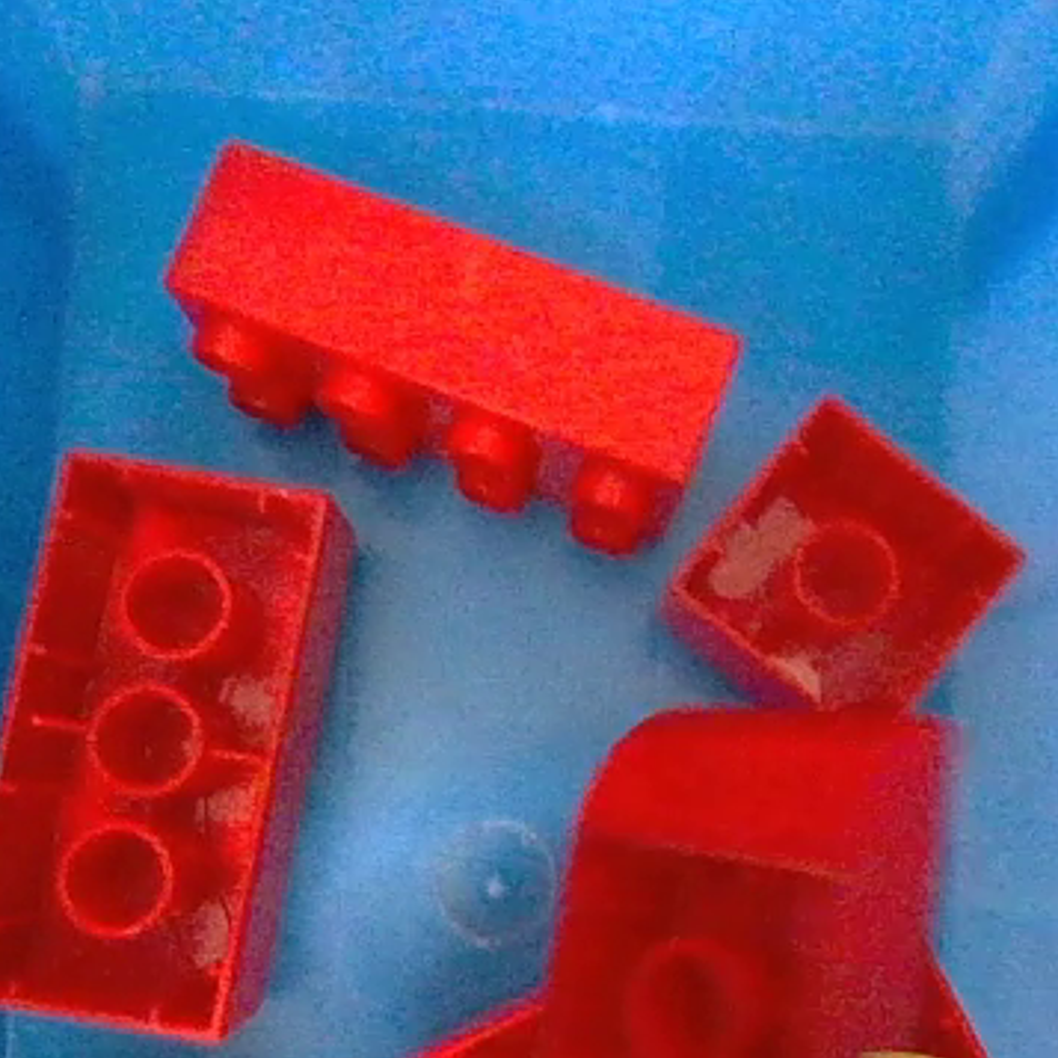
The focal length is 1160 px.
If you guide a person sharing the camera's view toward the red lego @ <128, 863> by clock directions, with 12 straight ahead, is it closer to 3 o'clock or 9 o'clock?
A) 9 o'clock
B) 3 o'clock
A
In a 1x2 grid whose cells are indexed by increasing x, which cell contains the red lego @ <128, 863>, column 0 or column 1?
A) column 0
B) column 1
A
